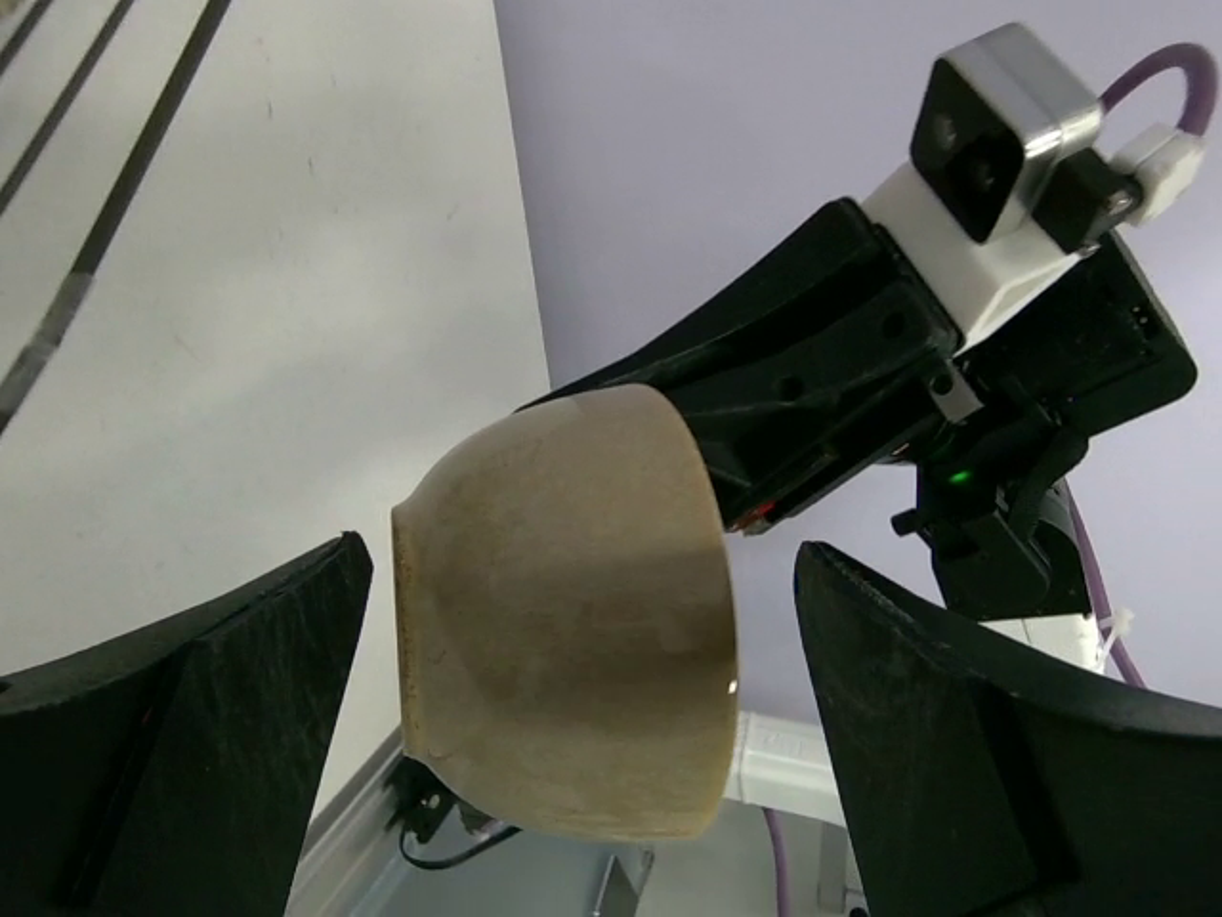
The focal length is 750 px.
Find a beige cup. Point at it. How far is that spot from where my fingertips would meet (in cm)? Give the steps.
Where the fingertips would meet: pixel (578, 552), depth ≈ 14.9 cm
Beige cup: pixel (566, 602), depth ≈ 14.2 cm
Ahead = object depth − fingertip depth = 14.2 − 14.9 = -0.7 cm
Right of the fingertips ≈ -0.2 cm
Down from the fingertips ≈ 0.9 cm
Total distance = √(ahead² + right² + down²) = √((-0.7)² + (-0.2)² + 0.9²) = 1.2 cm
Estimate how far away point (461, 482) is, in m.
0.16
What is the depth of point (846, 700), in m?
0.12
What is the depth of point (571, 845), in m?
0.82
